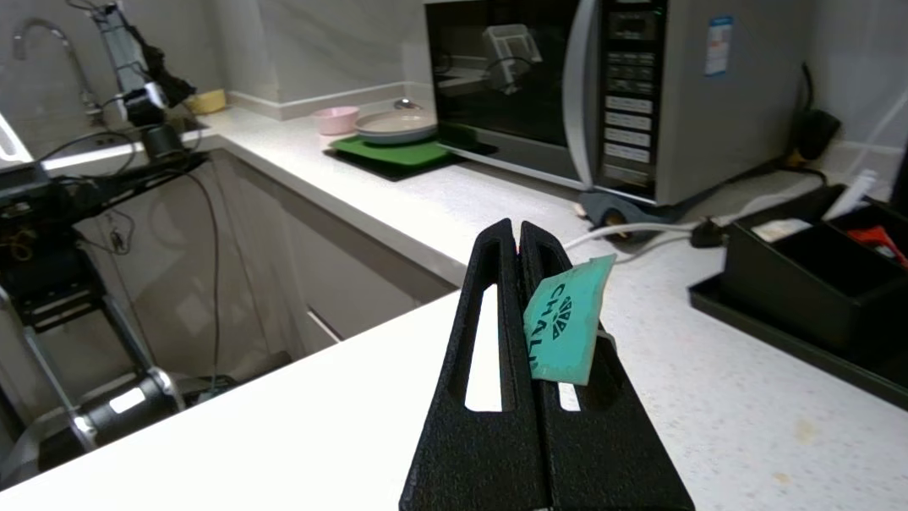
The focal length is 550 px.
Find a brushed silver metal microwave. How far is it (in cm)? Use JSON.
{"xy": [616, 83], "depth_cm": 66.5}
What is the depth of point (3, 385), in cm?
138.0
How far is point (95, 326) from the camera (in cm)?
140.6
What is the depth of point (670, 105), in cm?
63.2
